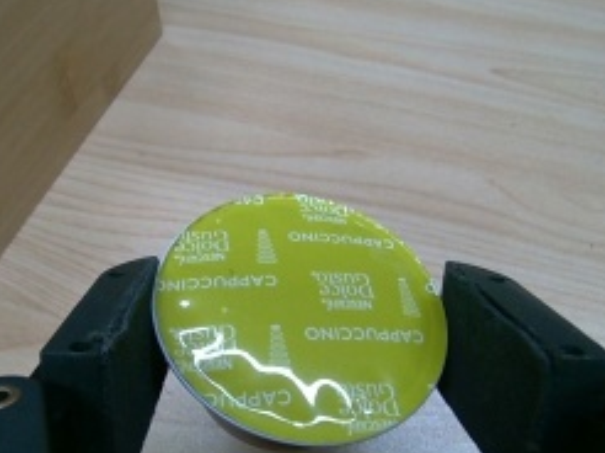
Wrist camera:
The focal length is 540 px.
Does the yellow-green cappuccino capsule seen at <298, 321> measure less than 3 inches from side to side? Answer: yes
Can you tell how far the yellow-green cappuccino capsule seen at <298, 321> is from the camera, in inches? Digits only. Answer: 3.2
